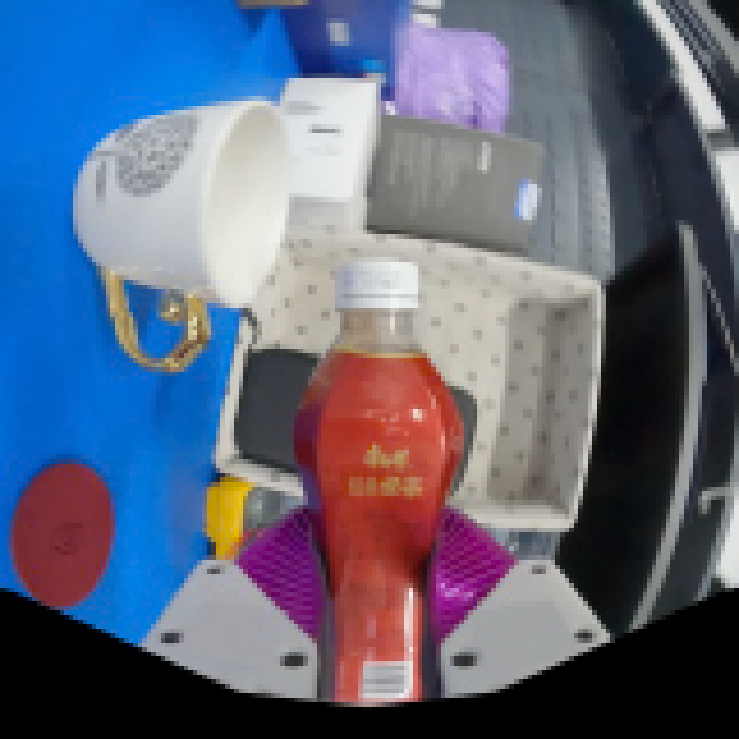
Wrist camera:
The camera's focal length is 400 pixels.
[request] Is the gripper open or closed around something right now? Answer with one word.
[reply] Closed
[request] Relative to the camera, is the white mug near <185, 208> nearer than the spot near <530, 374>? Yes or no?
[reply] yes
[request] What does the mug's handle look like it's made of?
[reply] The handle looks like it's made of shiny gold-coloured metal.
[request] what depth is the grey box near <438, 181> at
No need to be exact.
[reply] From the look of it, the grey box near <438, 181> is 43cm from the camera.
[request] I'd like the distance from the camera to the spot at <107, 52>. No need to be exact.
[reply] The camera sees the spot at <107, 52> at a depth of 12cm.
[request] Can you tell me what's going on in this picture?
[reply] A gripper with purple ribbed fingers holds a bottle of red drink above a blue surface, near a white mug, a spotted bin and some boxes.
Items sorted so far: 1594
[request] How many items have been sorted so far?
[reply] 1594 items
